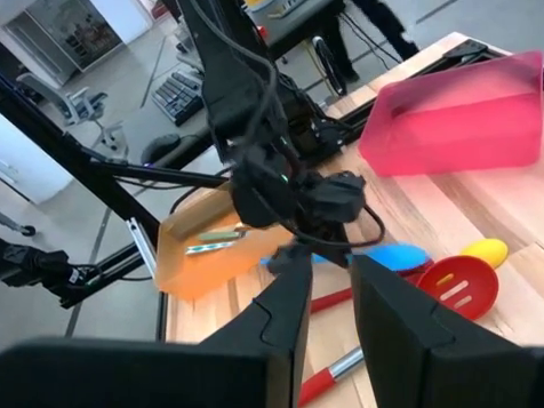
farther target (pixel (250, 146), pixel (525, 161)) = pixel (525, 161)
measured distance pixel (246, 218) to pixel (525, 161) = 38.9 centimeters
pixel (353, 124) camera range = 76.3 centimeters
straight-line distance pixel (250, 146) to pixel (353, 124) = 43.8 centimeters
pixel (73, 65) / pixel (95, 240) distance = 352.5 centimeters
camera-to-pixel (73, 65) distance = 557.1 centimeters
